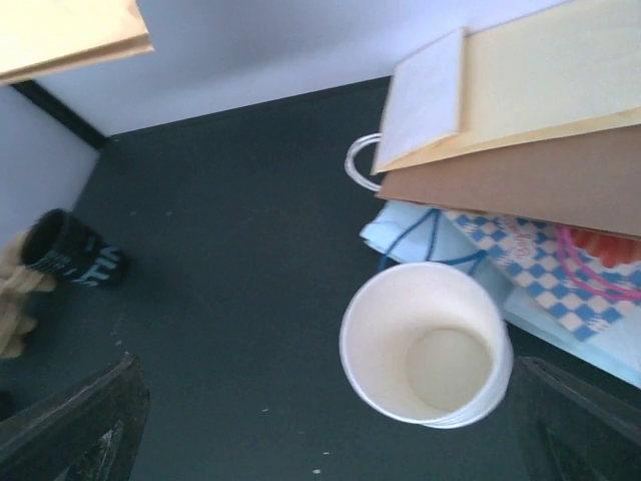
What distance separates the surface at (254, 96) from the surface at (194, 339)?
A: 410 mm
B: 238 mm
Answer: A
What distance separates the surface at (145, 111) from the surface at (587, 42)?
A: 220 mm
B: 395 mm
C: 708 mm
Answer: C
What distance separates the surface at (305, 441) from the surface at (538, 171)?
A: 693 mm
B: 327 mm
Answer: B
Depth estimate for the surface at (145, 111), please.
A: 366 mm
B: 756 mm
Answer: B
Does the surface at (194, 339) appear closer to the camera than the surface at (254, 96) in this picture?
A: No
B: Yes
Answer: B
